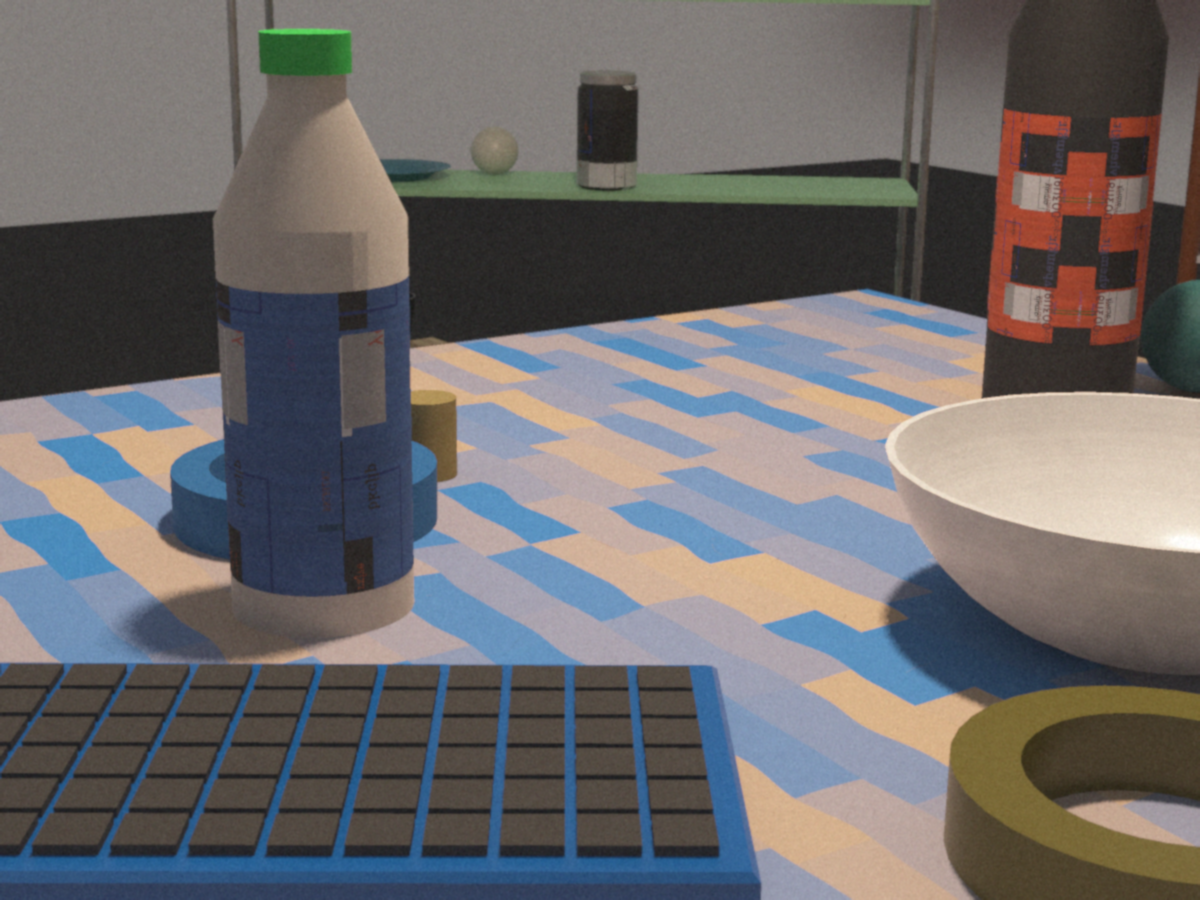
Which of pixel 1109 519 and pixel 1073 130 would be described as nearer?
pixel 1109 519

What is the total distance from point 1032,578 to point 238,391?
10.38 inches

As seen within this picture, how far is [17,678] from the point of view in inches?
20.78

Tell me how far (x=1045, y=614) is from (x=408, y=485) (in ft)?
0.716

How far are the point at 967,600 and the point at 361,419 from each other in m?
0.230

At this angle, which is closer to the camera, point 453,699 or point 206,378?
point 453,699

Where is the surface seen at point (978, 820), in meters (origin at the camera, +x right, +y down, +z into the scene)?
(0.095, 0.093, 0.444)

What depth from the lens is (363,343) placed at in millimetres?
583

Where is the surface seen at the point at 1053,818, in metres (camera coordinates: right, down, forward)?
(0.112, 0.091, 0.437)

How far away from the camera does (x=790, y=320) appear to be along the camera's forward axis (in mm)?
1109

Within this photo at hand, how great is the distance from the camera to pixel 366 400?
1.931ft

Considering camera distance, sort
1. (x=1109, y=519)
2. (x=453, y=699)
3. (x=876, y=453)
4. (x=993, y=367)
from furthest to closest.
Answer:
(x=993, y=367) → (x=876, y=453) → (x=1109, y=519) → (x=453, y=699)

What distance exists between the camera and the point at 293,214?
56.7cm

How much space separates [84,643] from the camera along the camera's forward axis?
598mm

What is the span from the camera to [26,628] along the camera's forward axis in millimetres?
610

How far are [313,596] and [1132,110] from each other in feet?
1.558

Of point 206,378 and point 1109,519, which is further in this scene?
point 206,378

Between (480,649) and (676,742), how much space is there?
0.402 feet

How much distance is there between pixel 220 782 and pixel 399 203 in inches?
8.50

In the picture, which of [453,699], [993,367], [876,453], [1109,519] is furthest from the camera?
[993,367]

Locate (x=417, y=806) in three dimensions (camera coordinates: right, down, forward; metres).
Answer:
(-0.047, 0.092, 0.458)

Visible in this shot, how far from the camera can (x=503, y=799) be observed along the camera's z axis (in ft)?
1.504

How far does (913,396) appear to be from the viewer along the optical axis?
93.1cm
